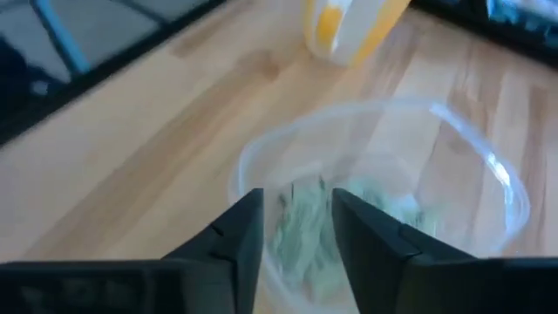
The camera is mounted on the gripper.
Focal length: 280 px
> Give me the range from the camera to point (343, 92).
~24.1 centimetres.
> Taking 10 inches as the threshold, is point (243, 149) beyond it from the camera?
Nope.
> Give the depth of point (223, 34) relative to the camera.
~26.3 centimetres.
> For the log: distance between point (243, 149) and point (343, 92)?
~10.4 centimetres.
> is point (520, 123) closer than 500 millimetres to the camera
Yep.
